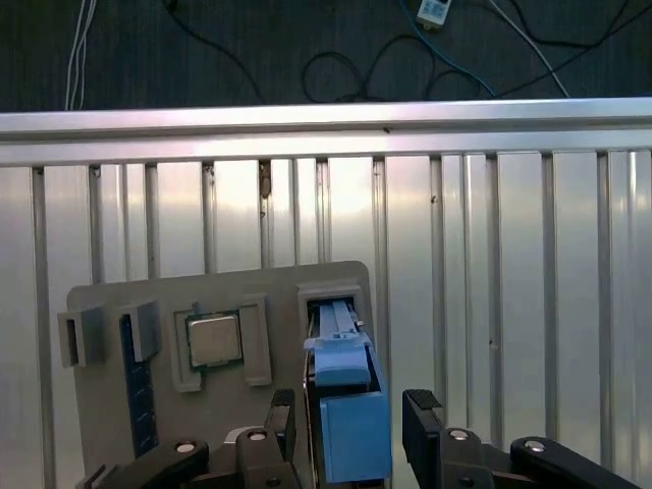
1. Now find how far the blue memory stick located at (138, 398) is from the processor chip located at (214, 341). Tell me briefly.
Close to 60 millimetres.
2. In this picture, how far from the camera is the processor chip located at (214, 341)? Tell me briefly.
Around 265 millimetres.
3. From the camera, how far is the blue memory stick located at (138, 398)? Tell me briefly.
Roughly 257 millimetres from the viewpoint.
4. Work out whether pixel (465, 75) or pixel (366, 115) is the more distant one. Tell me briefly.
Pixel (465, 75), it's more distant.
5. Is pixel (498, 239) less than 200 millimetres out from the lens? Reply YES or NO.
NO
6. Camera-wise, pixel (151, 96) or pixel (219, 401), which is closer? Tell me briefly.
Pixel (219, 401) is closer.
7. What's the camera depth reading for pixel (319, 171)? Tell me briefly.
Somewhere near 286 millimetres.
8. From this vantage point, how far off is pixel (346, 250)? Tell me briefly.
Its depth is about 283 millimetres.
